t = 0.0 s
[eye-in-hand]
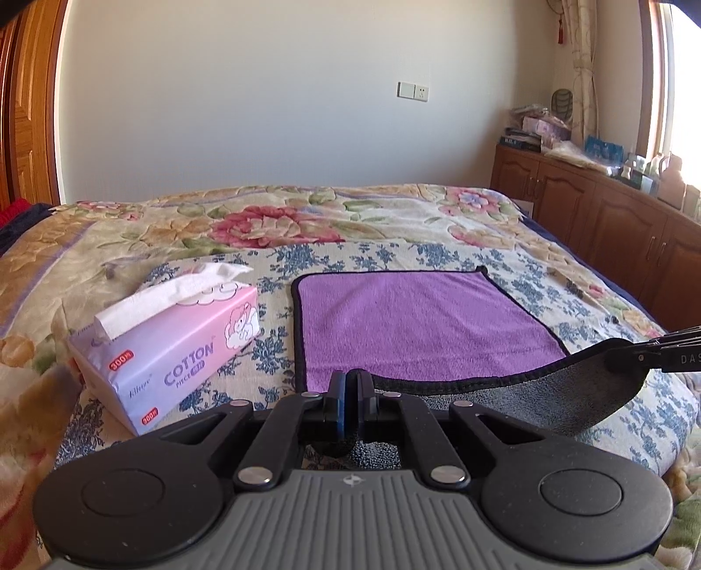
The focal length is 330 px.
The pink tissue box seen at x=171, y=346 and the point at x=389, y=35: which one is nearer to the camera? The pink tissue box seen at x=171, y=346
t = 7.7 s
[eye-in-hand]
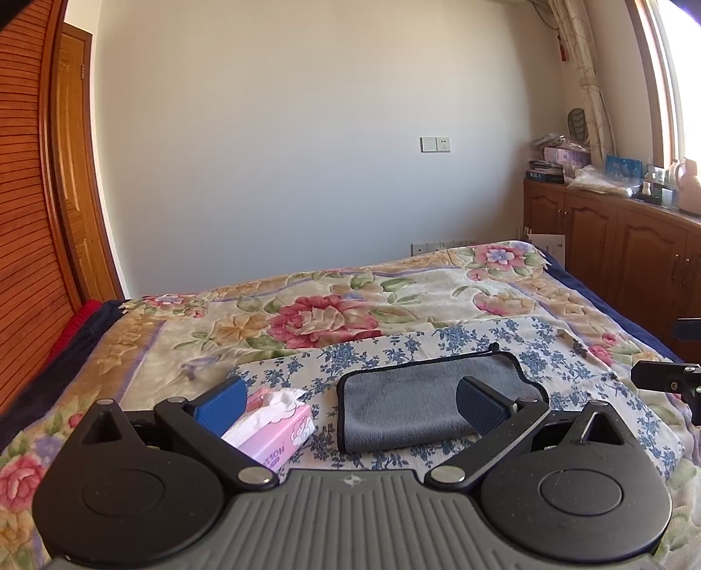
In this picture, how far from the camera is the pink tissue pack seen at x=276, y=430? 36cm
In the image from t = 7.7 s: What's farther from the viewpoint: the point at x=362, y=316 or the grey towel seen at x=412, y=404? The point at x=362, y=316
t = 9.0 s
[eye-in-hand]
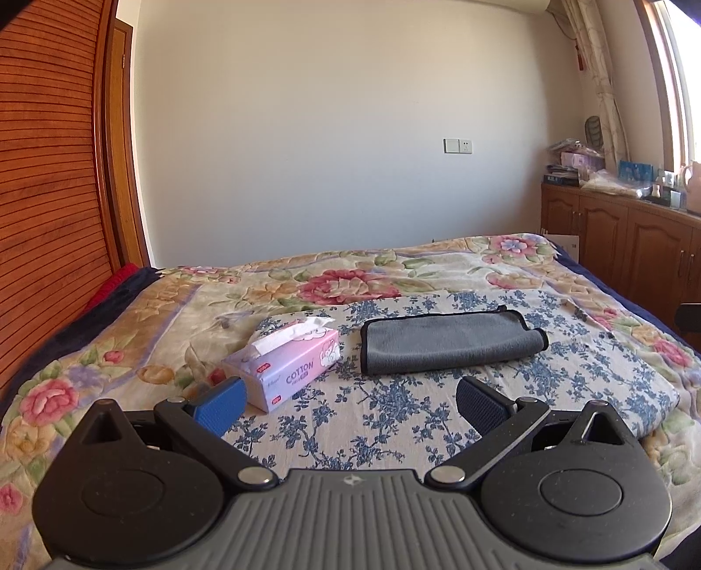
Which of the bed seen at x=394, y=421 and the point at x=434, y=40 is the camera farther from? The point at x=434, y=40
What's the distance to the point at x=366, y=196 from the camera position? 174cm
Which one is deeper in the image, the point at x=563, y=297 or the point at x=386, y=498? The point at x=563, y=297
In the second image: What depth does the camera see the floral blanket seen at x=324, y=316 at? 80cm
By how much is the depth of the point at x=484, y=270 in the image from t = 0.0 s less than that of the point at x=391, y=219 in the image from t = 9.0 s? 131cm
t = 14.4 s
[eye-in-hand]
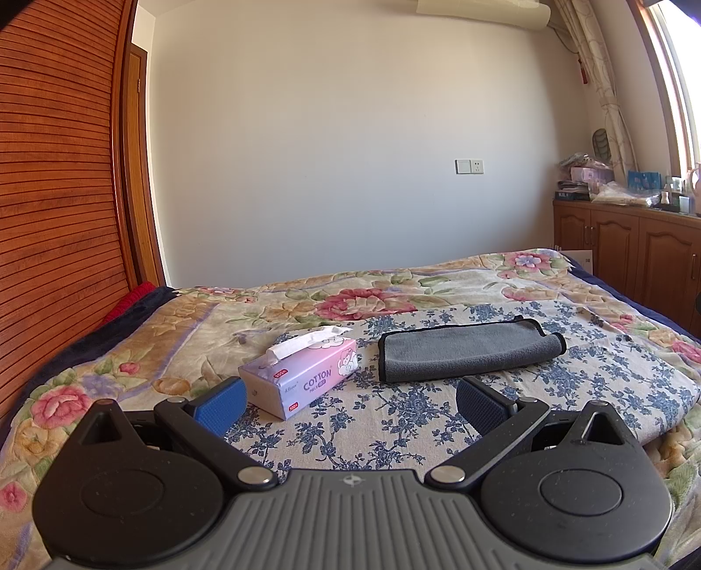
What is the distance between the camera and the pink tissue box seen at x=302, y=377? 40cm
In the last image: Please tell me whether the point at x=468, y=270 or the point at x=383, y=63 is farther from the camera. The point at x=383, y=63
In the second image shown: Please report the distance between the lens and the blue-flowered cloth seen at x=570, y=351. 51cm
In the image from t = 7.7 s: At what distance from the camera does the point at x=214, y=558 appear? 4cm
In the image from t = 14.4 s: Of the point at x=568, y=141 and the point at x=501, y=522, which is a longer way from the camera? The point at x=568, y=141
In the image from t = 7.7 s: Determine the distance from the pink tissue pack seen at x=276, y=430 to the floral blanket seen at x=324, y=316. 46cm
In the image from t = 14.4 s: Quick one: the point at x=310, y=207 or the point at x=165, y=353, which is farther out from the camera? The point at x=310, y=207
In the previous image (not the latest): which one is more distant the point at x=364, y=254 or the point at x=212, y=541 The point at x=364, y=254
